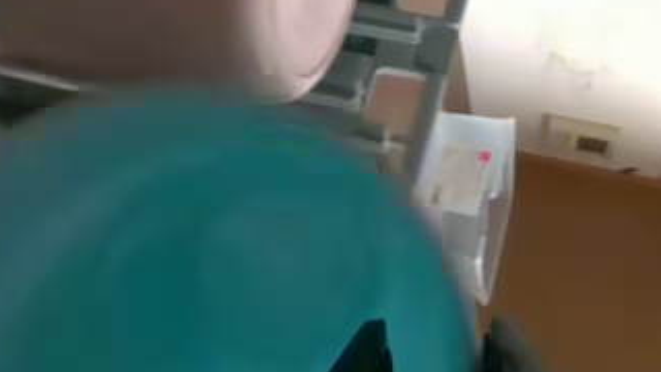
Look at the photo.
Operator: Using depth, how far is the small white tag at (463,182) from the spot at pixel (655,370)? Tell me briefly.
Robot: They're about 65.3 cm apart.
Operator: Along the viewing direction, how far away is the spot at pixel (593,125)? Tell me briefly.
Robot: I'd say 106.1 cm.
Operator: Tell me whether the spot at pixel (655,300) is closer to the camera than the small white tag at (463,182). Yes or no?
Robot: no
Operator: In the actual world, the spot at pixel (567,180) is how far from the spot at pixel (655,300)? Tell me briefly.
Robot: The distance is about 27.3 cm.
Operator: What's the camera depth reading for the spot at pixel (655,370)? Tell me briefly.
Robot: The spot at pixel (655,370) sits about 113.6 cm away.
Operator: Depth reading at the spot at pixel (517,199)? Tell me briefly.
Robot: It's roughly 128.6 cm from the lens.
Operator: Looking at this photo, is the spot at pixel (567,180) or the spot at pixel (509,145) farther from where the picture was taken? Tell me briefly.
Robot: I'd go with the spot at pixel (567,180).
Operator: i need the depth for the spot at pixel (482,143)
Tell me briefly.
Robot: I'd say 76.4 cm.
